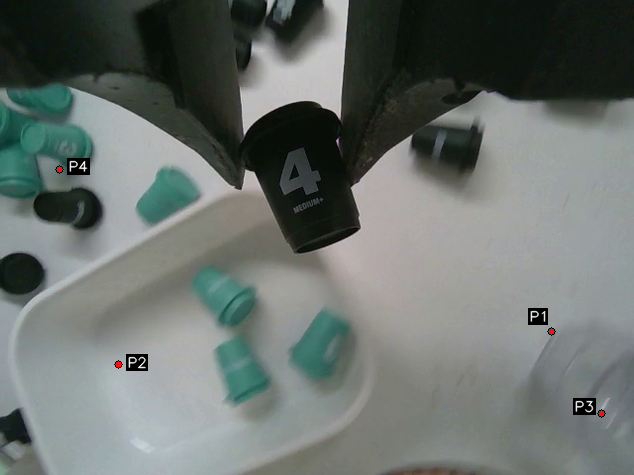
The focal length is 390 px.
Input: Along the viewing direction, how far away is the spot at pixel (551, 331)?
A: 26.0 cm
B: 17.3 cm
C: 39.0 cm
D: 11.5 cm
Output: A: 26.0 cm
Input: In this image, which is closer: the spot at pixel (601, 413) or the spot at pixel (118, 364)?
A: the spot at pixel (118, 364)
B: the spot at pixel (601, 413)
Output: B: the spot at pixel (601, 413)
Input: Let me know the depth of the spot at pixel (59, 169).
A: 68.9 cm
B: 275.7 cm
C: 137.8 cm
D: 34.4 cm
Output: D: 34.4 cm
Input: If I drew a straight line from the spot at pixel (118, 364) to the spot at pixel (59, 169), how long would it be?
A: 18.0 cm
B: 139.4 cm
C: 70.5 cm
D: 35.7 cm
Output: A: 18.0 cm
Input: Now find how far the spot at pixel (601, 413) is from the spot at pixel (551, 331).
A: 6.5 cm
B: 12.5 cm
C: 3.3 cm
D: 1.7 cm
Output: A: 6.5 cm
